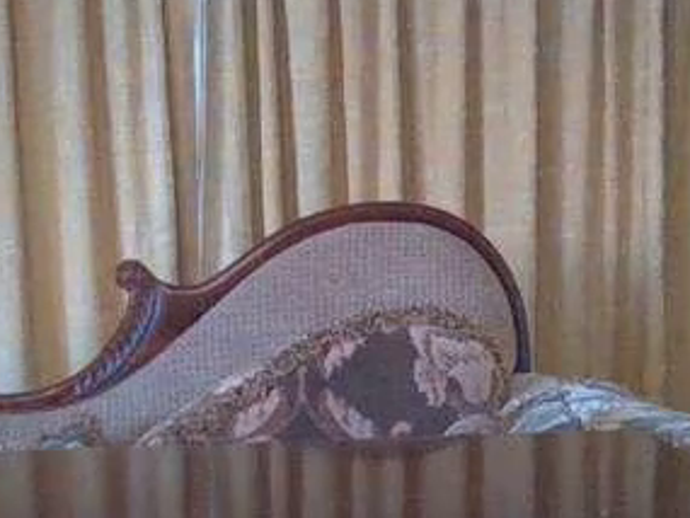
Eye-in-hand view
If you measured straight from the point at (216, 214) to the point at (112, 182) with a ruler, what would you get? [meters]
approx. 0.28 meters
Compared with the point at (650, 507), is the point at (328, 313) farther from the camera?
yes
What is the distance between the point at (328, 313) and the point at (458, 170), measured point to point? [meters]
approx. 0.85 meters
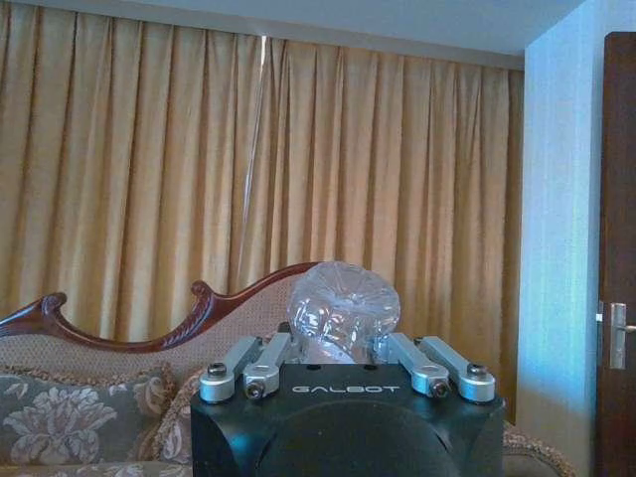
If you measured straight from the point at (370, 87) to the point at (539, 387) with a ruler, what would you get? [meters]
approx. 1.81 meters
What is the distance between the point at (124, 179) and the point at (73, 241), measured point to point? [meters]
approx. 0.42 meters
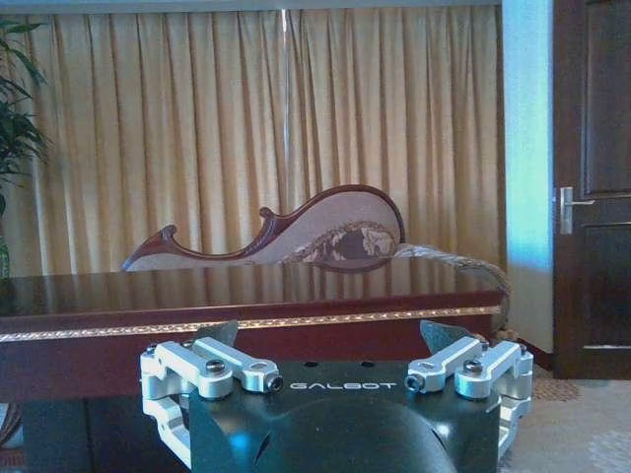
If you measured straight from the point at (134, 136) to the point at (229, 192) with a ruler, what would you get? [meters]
approx. 0.76 meters
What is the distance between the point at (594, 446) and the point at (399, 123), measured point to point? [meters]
approx. 2.16 meters
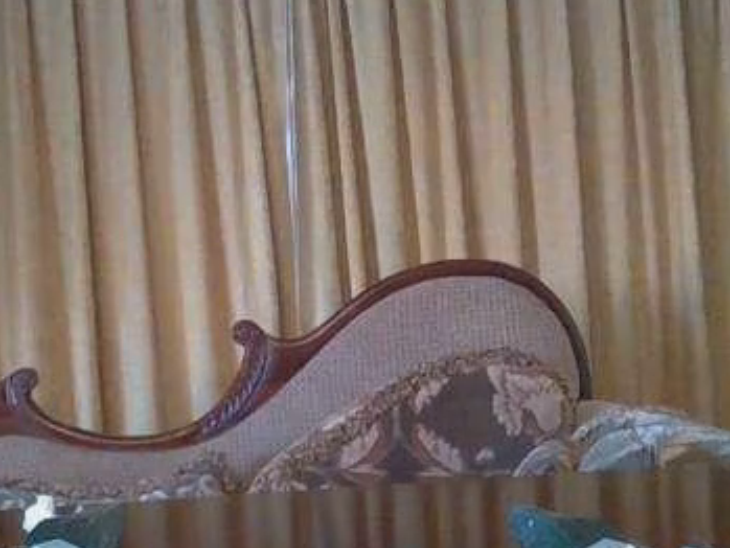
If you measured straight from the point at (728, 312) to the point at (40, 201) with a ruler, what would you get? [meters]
approx. 2.15 meters
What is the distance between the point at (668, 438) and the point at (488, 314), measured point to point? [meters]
approx. 0.59 meters
